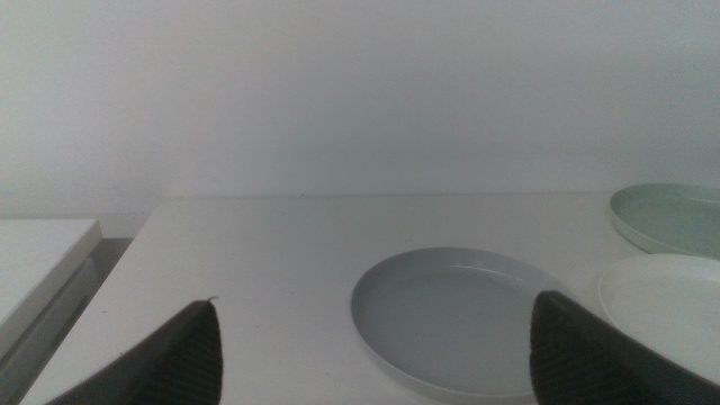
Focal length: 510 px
To tow the white bowl at 664,304 further from the centre of the photo, which side of it should the rope be tied to, left or right?

right

If you swept your gaze across the photo from one side edge to the other, which edge, left or right, should you start from to reach the white bowl at 664,304 as early as possible?

right

